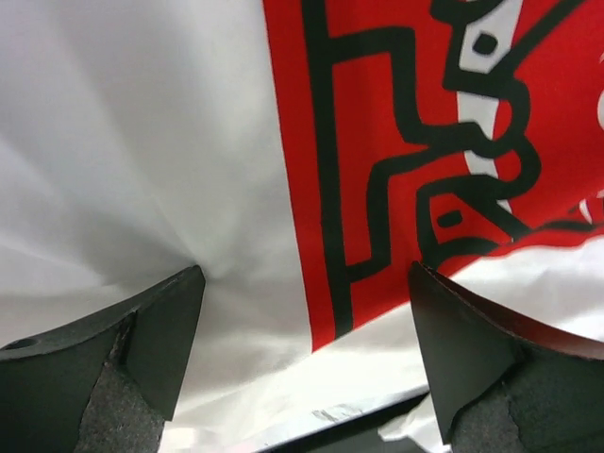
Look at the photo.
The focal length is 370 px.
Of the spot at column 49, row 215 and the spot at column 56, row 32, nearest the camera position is the spot at column 56, row 32.
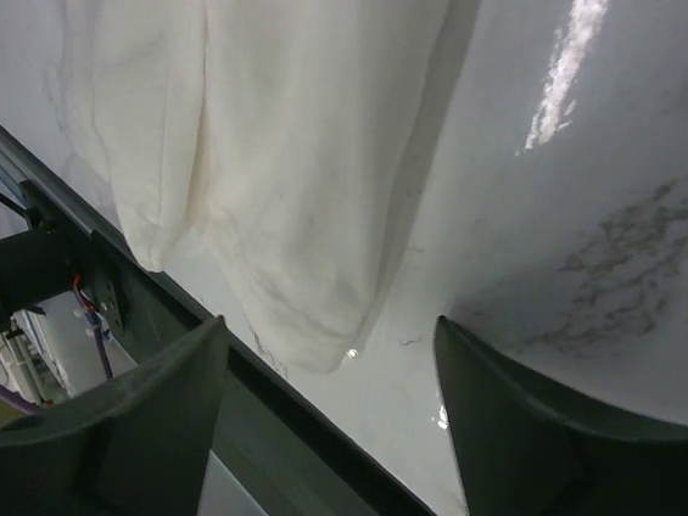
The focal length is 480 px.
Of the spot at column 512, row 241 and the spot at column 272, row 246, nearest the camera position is the spot at column 512, row 241.
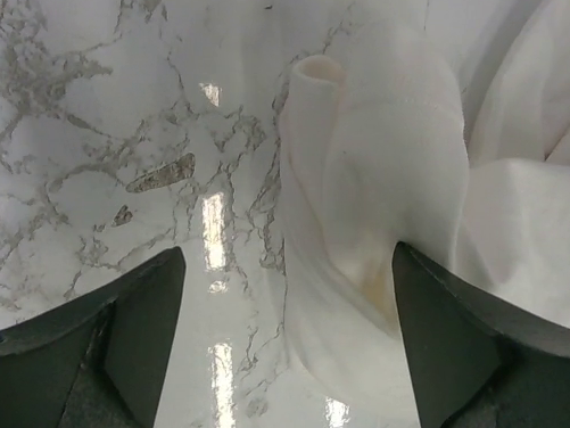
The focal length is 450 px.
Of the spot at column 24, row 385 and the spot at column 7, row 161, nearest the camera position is the spot at column 24, row 385.
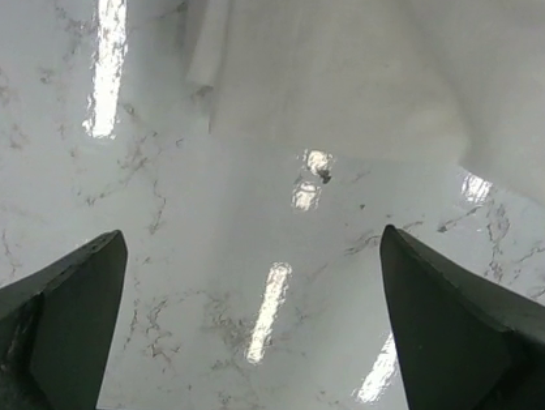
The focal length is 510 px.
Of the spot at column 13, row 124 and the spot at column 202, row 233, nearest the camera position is the spot at column 13, row 124.
